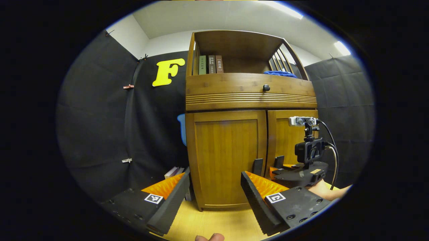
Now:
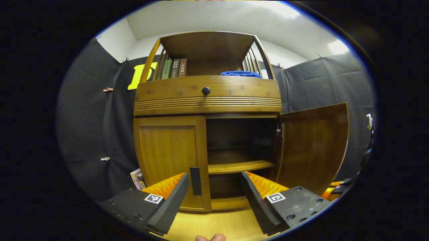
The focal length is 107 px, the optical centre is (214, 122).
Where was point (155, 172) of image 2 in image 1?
[209, 170]
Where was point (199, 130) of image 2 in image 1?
[261, 123]
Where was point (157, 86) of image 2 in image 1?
[213, 80]
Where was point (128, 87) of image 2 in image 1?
[153, 84]
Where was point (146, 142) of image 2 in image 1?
[203, 139]
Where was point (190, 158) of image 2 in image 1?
[251, 153]
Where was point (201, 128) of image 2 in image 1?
[263, 122]
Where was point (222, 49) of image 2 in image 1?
[253, 48]
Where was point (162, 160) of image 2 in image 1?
[220, 156]
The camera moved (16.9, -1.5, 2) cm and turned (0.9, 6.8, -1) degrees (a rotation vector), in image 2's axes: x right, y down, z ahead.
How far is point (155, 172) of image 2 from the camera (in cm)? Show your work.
Match in image 1: (209, 170)
Lens distortion: too large to triangulate
Estimated depth ≈ 33.7 cm
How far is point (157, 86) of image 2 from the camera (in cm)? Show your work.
Match in image 1: (213, 80)
Lens distortion: too large to triangulate
Estimated depth ≈ 34.3 cm
